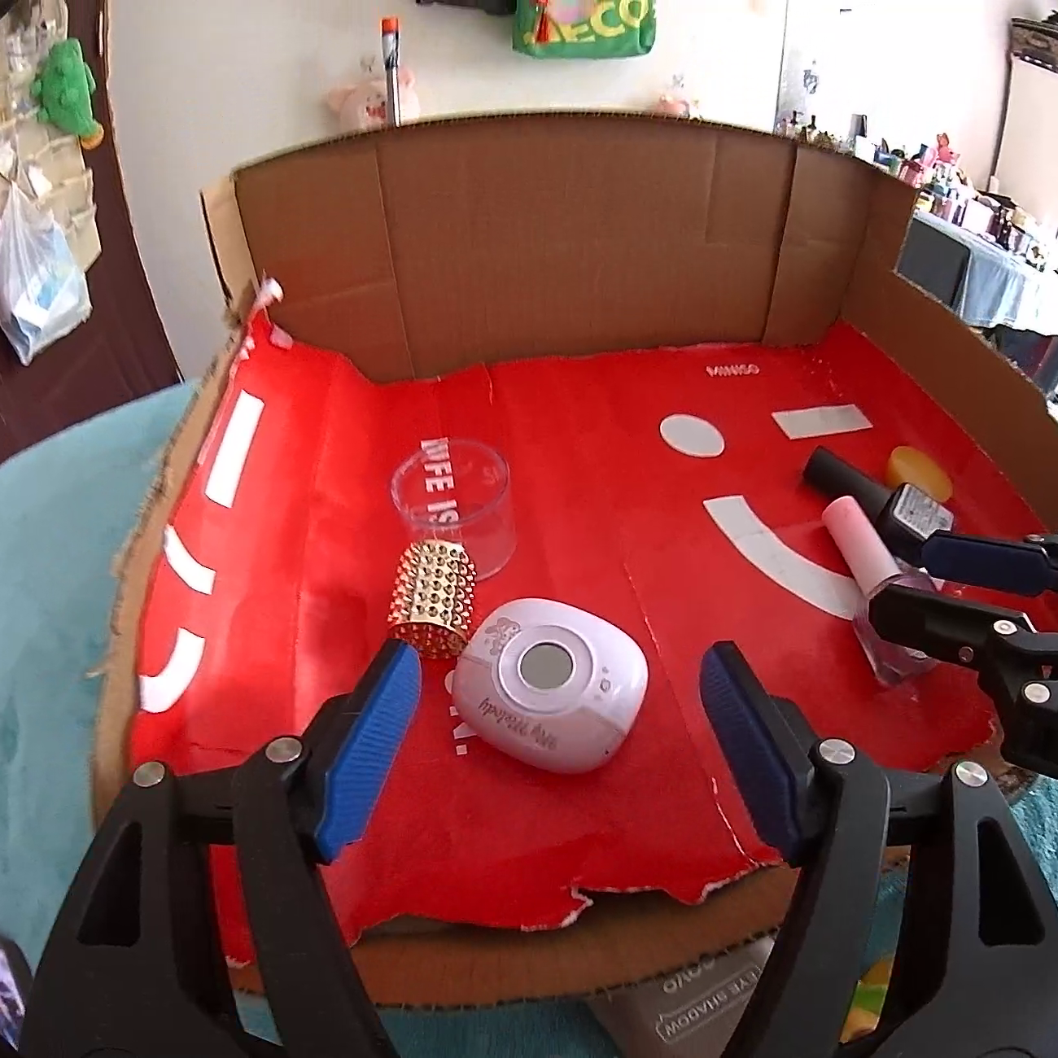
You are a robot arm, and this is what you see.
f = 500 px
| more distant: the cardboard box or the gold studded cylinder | the cardboard box |
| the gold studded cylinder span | 4cm |
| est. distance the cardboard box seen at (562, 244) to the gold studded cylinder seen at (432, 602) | 18cm |
